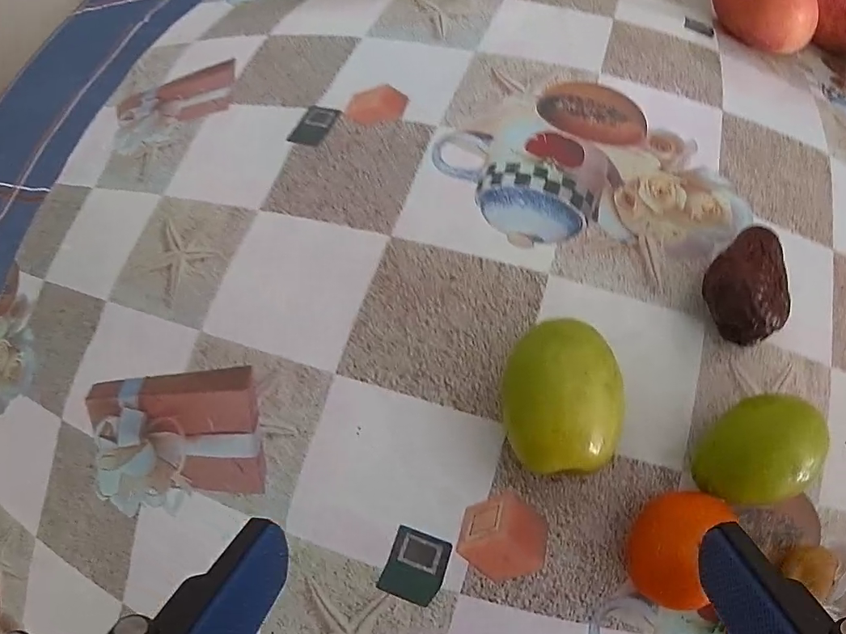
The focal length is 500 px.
Give me the width of the green fruits, please. Answer in cm.
3.6 centimeters

How much distance separates the camera from the green fruits, in cm?
13.7 centimeters

In this picture, how far from the camera is the orange, in cm?
13.1 centimeters

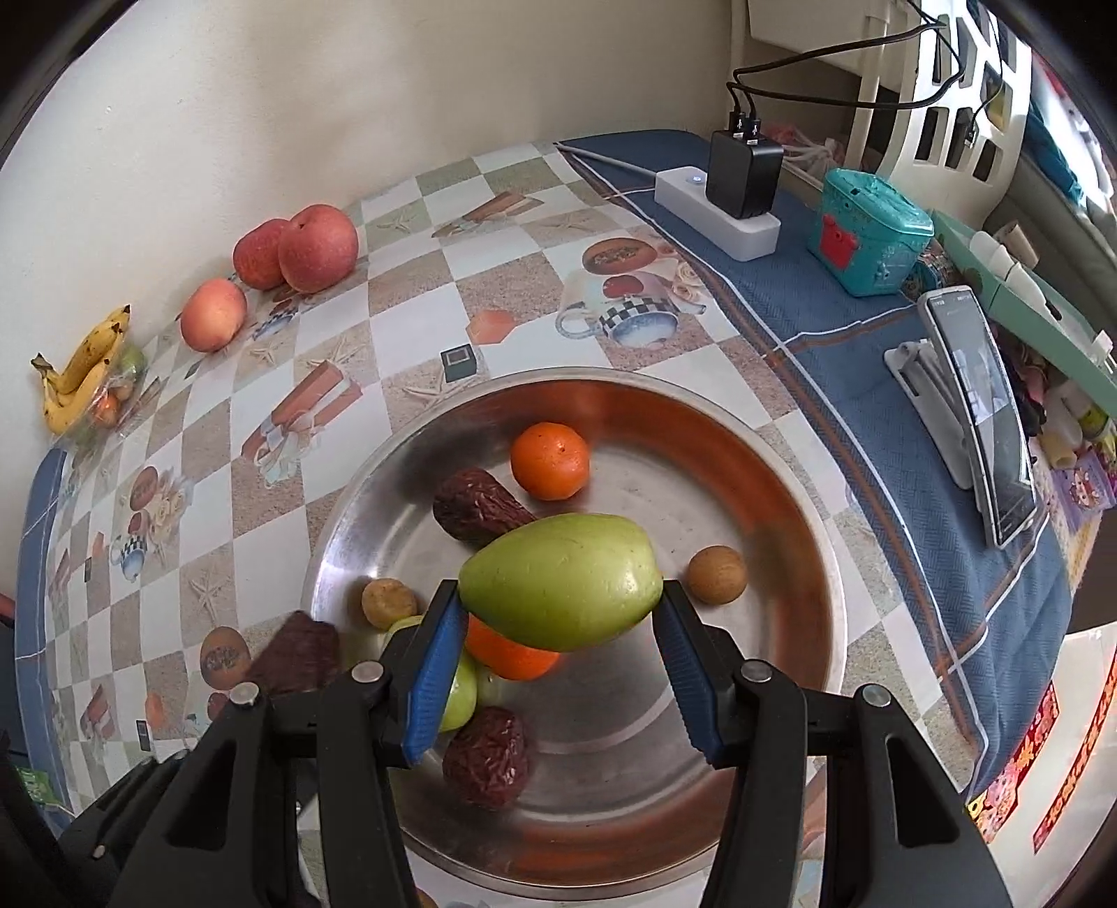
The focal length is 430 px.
Give me the width of the green fruit, please. Answer in cm.
4.8 centimeters

How much distance separates the camera from the green fruit, in cm?
9.8 centimeters

In this picture, how far from the camera is the orange, in cm?
14.5 centimeters

